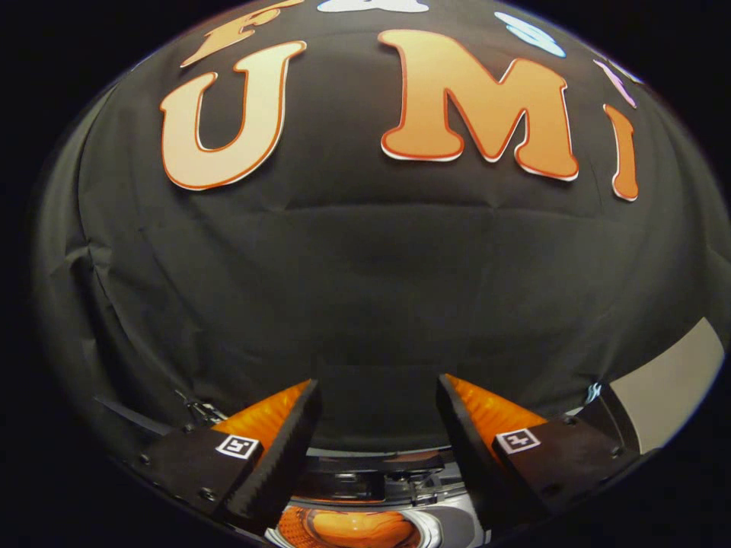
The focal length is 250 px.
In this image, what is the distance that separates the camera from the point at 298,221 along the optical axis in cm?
41.2

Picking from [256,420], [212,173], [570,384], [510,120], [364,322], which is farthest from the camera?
[570,384]

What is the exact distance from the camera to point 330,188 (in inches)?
15.09

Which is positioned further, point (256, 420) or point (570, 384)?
point (570, 384)

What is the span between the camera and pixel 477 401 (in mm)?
101

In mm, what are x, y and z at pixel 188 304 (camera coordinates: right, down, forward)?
(-457, 82, 521)

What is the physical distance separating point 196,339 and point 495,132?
91.2 centimetres

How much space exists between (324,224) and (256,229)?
128 millimetres

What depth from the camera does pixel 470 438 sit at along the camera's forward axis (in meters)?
0.07

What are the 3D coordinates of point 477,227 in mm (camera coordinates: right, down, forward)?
(199, -98, 408)

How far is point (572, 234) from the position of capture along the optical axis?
15.93 inches

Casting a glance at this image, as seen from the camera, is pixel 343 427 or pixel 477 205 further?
pixel 343 427

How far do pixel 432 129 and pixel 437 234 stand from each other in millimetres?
209

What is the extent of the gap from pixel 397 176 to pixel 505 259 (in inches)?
10.83

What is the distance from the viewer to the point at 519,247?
423 millimetres

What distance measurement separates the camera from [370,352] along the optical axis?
0.55 m

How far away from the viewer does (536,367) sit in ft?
1.94

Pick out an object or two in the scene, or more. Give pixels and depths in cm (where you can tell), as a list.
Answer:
- washing machine (371, 498)
- black cloth wall (371, 289): 47.1 cm
